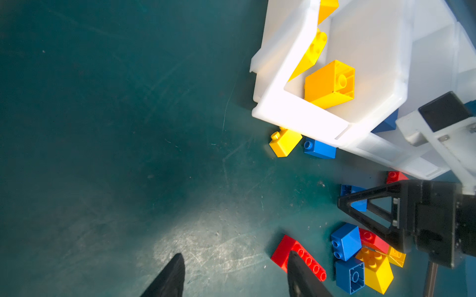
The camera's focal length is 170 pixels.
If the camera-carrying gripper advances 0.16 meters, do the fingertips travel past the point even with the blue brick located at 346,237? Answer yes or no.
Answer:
Yes.
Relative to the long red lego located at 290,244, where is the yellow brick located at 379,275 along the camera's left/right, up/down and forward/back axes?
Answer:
0.134 meters right, 0.059 meters down, 0.042 meters forward.
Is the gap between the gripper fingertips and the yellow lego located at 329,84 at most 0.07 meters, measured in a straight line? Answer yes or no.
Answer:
No.
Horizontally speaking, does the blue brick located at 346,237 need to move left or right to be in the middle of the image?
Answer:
Left.
